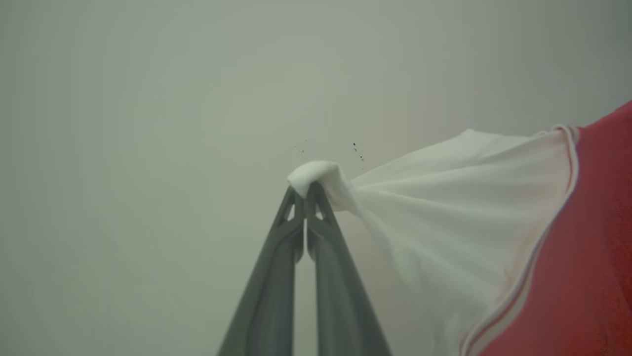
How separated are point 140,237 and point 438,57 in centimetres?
60.1

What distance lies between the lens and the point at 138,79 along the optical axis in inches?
15.31

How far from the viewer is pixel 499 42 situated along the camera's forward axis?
46.0 cm

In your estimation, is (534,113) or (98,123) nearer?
(98,123)

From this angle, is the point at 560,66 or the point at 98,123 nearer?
the point at 98,123

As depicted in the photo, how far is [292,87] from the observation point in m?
0.431

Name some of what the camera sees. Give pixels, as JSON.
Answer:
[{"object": "white sleeve", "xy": [444, 212]}]

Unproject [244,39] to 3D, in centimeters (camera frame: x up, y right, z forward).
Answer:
(22.6, -12.6, 42.1)

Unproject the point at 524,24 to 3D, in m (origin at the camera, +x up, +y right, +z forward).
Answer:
(0.285, 0.411, 0.462)

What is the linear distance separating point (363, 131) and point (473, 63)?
254 mm

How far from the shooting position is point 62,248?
13.77 inches

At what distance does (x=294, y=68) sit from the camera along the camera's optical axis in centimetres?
43.3

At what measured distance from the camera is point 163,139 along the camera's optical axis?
39.0 cm

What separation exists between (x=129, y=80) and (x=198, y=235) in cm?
27.6

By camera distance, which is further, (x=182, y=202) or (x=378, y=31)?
(x=378, y=31)

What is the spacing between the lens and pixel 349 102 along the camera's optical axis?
0.440 meters

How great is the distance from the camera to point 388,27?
0.453 m

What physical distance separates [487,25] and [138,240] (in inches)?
28.72
